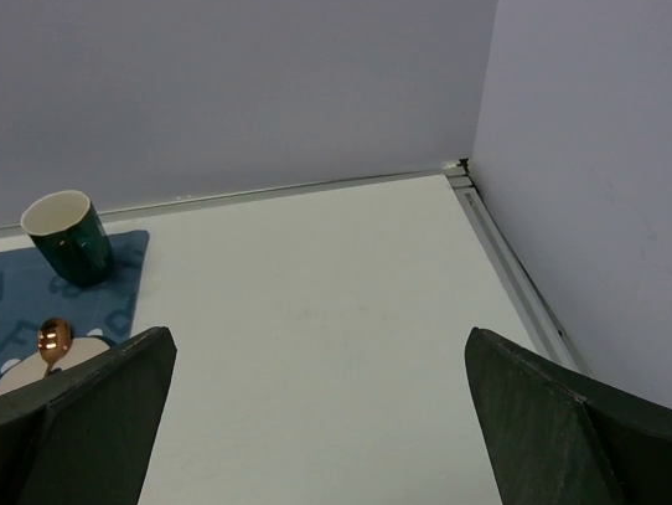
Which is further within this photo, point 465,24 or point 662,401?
point 465,24

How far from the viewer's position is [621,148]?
0.48 meters

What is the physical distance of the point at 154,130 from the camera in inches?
27.46

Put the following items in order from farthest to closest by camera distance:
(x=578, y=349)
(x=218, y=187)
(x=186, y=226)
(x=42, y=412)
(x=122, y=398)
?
(x=218, y=187)
(x=186, y=226)
(x=578, y=349)
(x=122, y=398)
(x=42, y=412)

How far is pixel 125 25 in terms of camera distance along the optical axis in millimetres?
595

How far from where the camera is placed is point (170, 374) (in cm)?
14.6

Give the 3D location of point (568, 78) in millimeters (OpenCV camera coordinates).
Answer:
(250, -187, 538)

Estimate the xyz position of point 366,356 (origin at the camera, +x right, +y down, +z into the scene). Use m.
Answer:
(0.034, 0.116, 0.542)

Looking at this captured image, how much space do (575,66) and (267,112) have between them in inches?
15.55

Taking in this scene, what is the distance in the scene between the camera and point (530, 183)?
2.119ft

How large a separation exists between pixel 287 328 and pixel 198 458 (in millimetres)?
174

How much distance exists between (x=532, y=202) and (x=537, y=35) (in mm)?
200

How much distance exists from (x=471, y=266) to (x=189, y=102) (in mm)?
442

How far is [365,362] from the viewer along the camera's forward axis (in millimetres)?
535

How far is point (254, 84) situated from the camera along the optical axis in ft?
2.21

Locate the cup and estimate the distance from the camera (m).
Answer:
[70,236], 0.564 m

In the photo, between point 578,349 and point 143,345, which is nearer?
point 143,345

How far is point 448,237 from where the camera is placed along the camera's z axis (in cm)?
67.1
